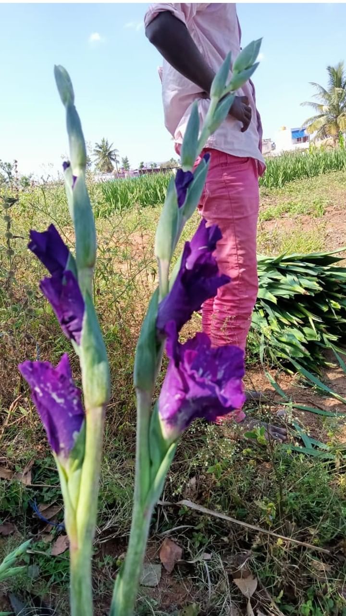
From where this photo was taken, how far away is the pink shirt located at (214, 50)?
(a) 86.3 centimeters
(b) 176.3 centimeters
(b) 176.3 centimeters

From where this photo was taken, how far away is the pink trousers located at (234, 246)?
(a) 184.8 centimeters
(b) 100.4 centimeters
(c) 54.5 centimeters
(a) 184.8 centimeters

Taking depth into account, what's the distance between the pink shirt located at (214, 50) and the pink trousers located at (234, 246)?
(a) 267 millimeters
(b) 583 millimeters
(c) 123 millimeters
(b) 583 millimeters

